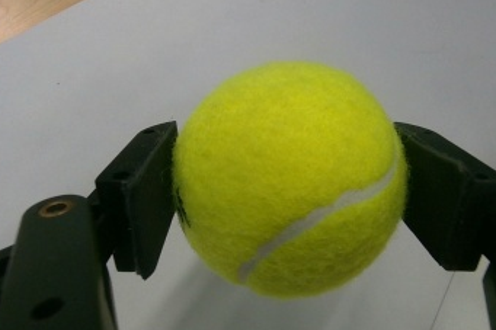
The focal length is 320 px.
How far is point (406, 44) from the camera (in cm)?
25.6
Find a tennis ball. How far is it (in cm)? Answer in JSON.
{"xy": [290, 166], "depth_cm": 5.7}
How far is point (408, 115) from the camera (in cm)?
22.1
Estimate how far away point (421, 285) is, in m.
0.168
